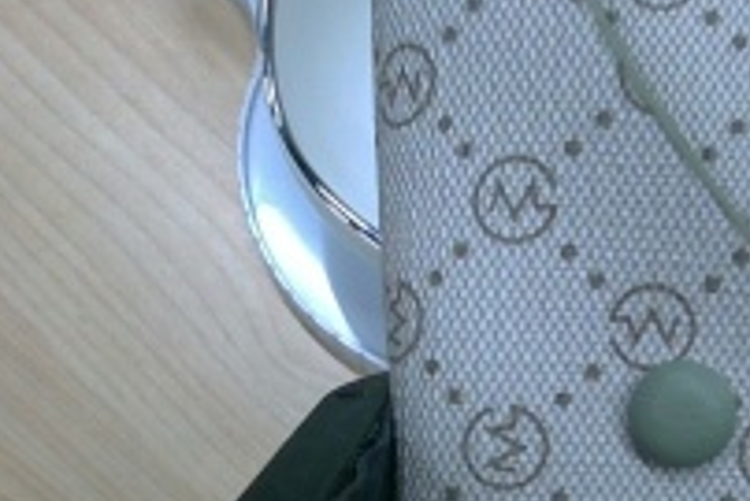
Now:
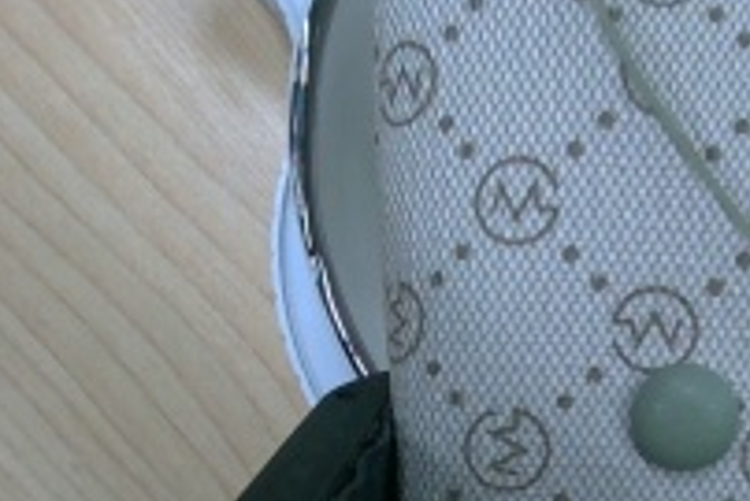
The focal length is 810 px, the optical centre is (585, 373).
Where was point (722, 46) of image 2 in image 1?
moved
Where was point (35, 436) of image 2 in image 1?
[49, 295]
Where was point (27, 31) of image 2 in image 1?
[51, 14]
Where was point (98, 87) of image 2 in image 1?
[104, 52]
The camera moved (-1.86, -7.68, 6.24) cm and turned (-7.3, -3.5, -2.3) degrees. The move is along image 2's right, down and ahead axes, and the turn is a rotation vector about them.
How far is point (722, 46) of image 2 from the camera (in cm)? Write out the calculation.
Match in image 1: it moved, so can't triangulate
Depth by eye ≈ 7.3 cm
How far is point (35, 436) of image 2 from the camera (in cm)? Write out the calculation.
Match in image 1: (49, 295)
Lens distortion: small
Without the rotation = (49, 295) rotated by (7.3, 3.5, 2.3) degrees = (112, 174)
Parallax in y = 174 - 436 = -262 px
Pixels from centre = 174 - 373 = -199 px
Depth = (focal length × move down - pixels from centre × move ahead) / parallax = (810 × (-7.68) - (-199) × 6.24) / (-262) = (-6220.8 - (-1241.76)) / (-262) = -4979.04 / (-262) = 19.0 cm
